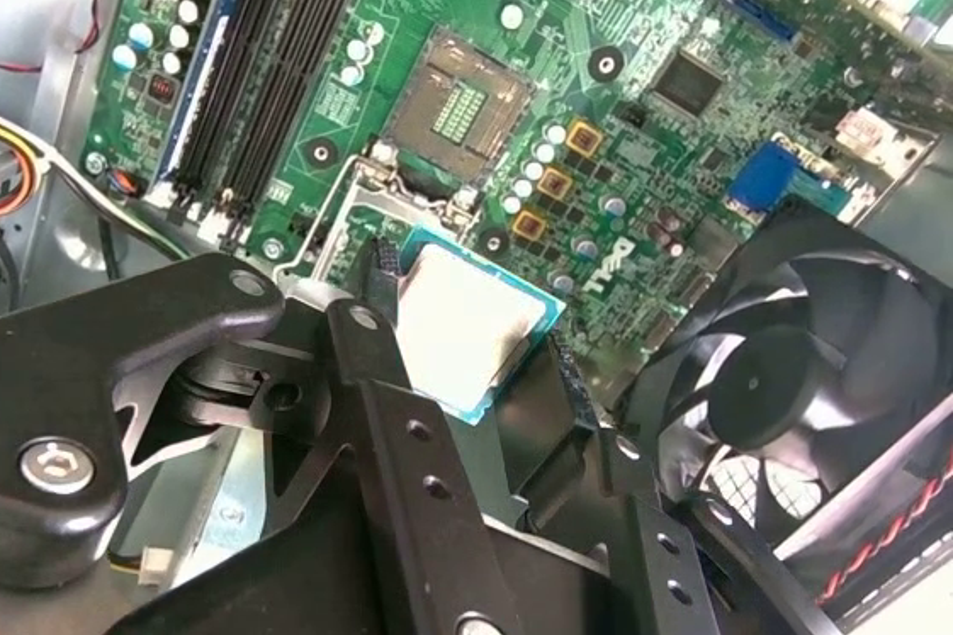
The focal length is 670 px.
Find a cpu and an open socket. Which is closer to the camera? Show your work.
Cpu: at (464, 326), depth ≈ 14.8 cm
Open socket: at (456, 114), depth ≈ 24.2 cm
Depths: 14.8 < 24.2
Closer to the camera: cpu
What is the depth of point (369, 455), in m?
0.082
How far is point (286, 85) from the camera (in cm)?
23.3
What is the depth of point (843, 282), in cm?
18.4
